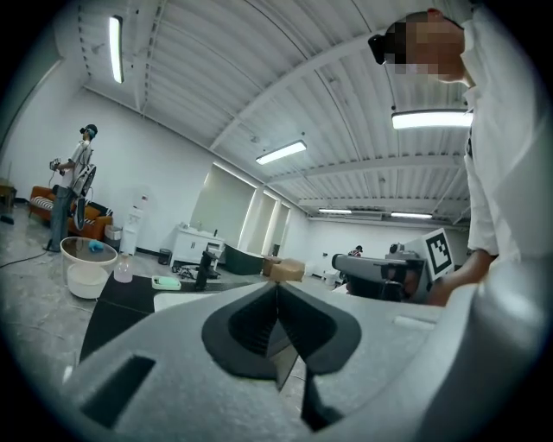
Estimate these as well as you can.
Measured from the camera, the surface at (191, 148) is 2.64 meters away.
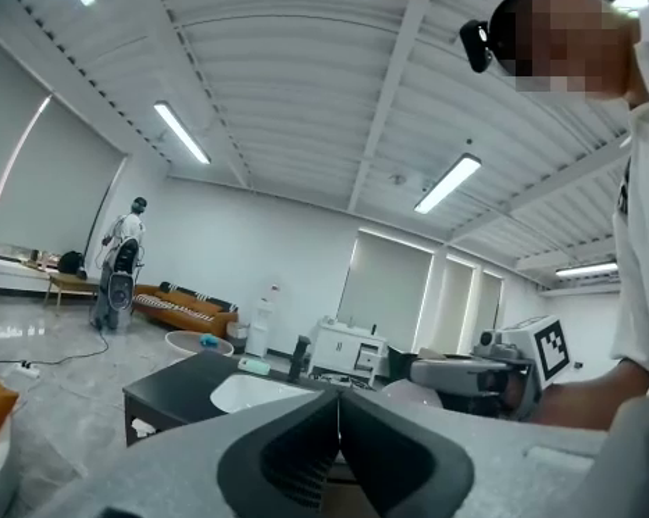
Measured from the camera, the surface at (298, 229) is 3.86 meters away.
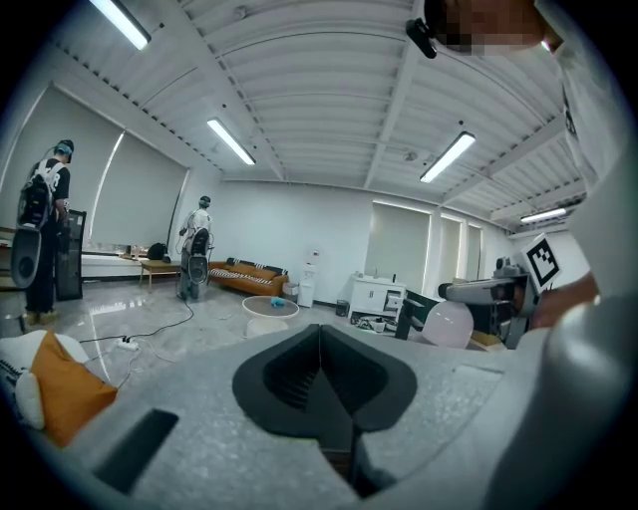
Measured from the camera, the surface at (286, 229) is 3.54 meters away.
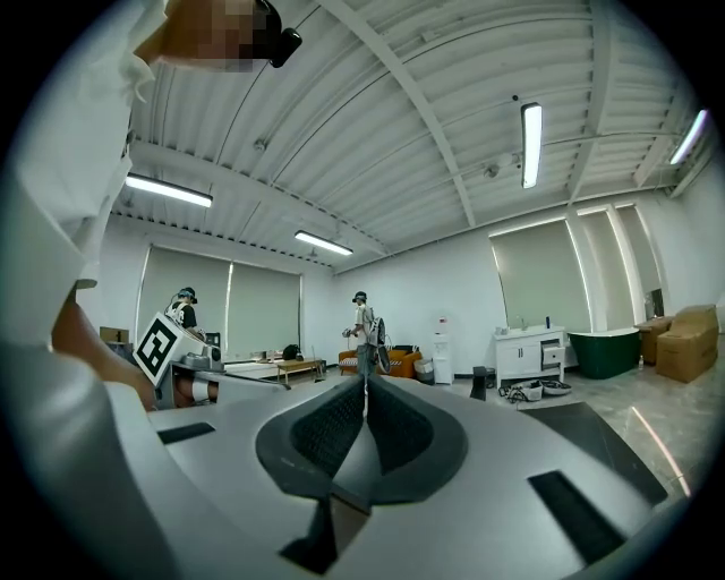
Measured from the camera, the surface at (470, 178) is 1.90 meters away.
